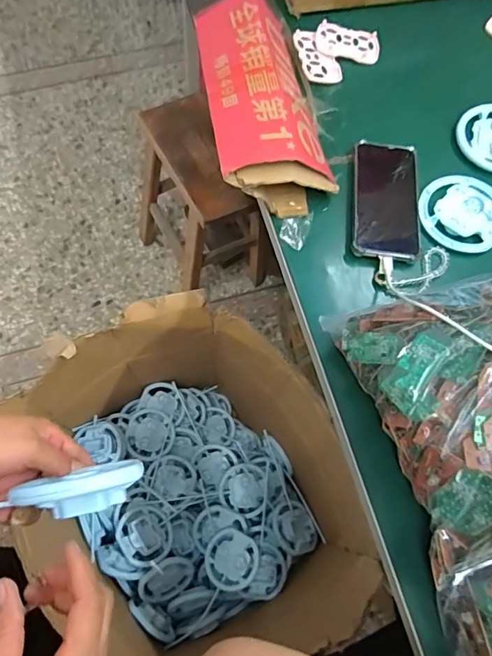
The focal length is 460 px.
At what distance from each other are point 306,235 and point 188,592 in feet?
2.28

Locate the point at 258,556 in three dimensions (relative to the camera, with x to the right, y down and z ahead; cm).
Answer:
(2.3, 43.1, 85.8)

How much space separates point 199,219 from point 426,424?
25.65 inches

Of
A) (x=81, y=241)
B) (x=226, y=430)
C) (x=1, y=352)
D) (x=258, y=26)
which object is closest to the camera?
(x=258, y=26)

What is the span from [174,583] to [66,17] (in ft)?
6.11

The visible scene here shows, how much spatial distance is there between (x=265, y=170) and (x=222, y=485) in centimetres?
64.9

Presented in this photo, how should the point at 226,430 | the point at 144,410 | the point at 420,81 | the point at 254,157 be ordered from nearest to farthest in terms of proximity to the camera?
the point at 254,157, the point at 420,81, the point at 144,410, the point at 226,430

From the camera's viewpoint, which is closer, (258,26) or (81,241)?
(258,26)

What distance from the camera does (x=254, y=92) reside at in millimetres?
544

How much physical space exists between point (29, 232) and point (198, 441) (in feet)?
2.75

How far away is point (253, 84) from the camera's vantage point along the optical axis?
0.55 metres

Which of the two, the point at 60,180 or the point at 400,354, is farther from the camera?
the point at 60,180

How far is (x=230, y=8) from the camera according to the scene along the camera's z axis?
61.2 cm

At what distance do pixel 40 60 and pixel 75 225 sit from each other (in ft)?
2.27

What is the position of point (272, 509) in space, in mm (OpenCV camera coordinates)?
(52, 377, 951)

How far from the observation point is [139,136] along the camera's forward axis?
1.49 meters

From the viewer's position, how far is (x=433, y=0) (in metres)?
0.74

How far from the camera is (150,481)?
35.47 inches

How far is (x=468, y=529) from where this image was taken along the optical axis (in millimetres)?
384

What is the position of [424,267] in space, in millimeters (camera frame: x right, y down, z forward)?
(204, -69, 550)

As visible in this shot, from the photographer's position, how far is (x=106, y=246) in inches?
53.71

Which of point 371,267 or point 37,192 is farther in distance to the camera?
point 37,192

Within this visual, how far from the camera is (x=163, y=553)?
828mm
